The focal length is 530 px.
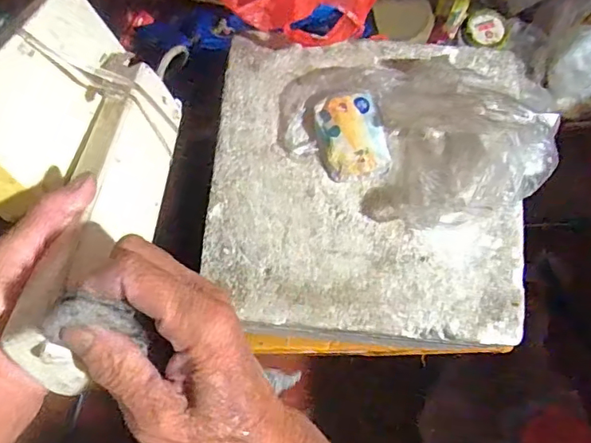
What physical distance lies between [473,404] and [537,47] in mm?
620

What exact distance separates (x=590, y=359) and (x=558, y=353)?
0.058 m

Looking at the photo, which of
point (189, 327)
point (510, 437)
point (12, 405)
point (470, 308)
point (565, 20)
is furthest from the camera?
point (510, 437)

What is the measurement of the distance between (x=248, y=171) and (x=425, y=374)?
2.489 ft

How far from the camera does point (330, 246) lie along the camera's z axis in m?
0.468

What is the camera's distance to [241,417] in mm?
228

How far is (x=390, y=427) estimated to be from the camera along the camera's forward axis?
112.2 cm

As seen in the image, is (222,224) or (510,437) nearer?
(222,224)

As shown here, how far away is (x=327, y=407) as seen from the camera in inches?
48.98

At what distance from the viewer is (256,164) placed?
19.18 inches

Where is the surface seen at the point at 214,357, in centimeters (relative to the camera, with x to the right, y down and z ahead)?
(-3.3, 5.6, 21.6)

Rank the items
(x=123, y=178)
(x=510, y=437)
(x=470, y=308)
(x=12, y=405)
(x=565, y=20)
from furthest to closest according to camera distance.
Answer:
(x=510, y=437) > (x=565, y=20) > (x=470, y=308) > (x=123, y=178) > (x=12, y=405)

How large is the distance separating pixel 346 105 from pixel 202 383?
31.7 centimetres

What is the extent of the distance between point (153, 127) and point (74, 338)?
0.186m

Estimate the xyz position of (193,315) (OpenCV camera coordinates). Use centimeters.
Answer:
(-4.2, 3.8, 21.4)

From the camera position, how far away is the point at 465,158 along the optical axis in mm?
474

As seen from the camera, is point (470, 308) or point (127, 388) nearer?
point (127, 388)

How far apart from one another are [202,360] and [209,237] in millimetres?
260

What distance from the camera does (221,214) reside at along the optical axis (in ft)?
1.555

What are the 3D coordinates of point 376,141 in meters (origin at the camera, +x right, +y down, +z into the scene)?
(0.072, -0.071, 0.470)

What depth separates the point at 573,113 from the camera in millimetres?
827

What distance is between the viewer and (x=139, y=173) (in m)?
0.339

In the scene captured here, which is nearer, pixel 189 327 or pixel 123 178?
pixel 189 327
